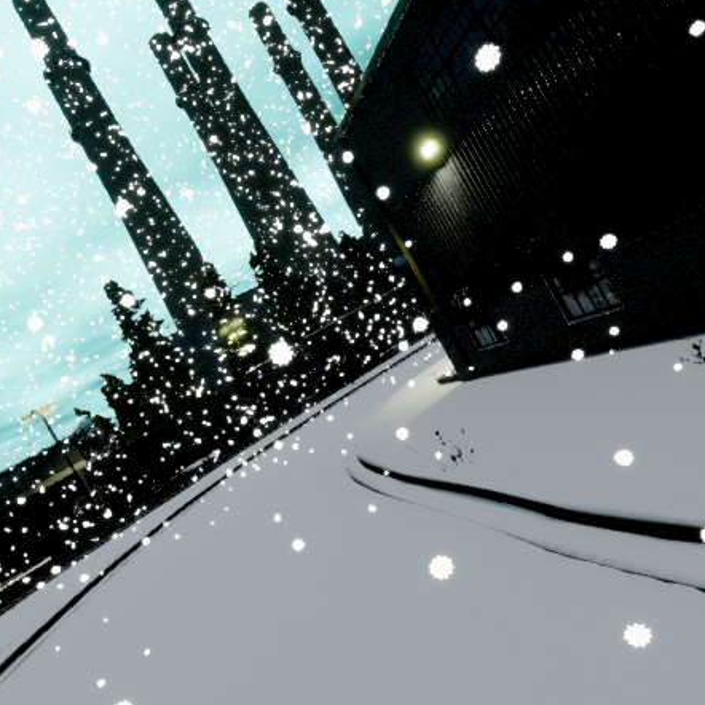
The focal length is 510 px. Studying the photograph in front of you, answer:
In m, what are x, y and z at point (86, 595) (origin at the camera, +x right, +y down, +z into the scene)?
(-8.50, 7.79, 15.97)

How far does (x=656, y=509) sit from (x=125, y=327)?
170 feet

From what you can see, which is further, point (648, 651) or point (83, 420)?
point (83, 420)

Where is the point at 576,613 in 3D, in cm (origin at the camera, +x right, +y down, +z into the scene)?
(184, 215, 419)

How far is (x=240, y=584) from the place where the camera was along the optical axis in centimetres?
933

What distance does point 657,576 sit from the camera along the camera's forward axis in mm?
4024

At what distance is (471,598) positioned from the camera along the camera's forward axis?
5.13 m

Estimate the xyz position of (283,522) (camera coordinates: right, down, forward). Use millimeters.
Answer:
(-1643, 4014, 11909)

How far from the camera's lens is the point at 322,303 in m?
54.4

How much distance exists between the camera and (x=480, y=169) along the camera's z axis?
10.6m

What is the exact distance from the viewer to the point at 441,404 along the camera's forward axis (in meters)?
13.7

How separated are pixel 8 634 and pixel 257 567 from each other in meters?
11.9

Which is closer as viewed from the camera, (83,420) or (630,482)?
(630,482)

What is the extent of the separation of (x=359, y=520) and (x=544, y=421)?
366 centimetres

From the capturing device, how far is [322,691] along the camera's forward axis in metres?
4.95

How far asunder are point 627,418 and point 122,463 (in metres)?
35.4

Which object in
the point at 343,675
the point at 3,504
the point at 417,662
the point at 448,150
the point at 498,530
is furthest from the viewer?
the point at 3,504

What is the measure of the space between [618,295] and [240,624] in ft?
27.6

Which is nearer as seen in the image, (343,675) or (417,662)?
(417,662)

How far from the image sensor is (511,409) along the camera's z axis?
9.78 meters

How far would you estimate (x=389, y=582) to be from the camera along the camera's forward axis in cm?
635

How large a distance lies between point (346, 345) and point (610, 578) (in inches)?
1487

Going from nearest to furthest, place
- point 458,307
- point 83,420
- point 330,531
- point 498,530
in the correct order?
point 498,530 < point 330,531 < point 458,307 < point 83,420
